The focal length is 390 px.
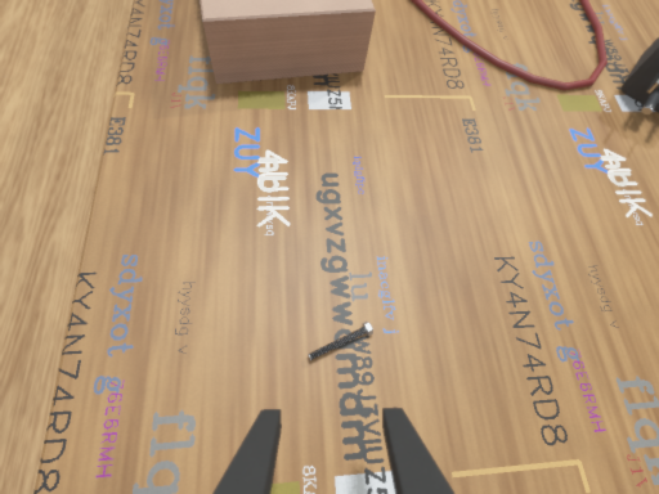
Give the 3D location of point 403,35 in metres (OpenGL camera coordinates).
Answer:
(0.042, 0.121, -0.224)

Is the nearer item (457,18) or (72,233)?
(457,18)

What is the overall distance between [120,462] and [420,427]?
0.100 meters

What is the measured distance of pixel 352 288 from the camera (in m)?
0.157

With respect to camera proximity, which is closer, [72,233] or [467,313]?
[467,313]

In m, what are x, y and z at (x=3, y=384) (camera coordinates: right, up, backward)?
(-0.559, -0.235, -0.675)

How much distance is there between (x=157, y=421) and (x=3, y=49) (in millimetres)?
1274

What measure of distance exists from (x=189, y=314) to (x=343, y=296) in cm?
5.9

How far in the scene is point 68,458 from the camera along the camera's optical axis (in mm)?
125

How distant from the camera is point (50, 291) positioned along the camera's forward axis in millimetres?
747

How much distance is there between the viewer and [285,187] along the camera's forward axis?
17.5cm

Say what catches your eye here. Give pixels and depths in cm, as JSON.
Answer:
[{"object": "bolt", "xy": [343, 340], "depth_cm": 14.5}]

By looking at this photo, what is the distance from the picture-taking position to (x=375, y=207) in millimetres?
174

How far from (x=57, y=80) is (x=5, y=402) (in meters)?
0.743

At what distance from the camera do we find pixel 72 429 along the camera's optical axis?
12.8 cm

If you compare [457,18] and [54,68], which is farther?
[54,68]

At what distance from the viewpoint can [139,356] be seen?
140 mm

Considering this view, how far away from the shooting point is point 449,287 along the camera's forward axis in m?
0.161
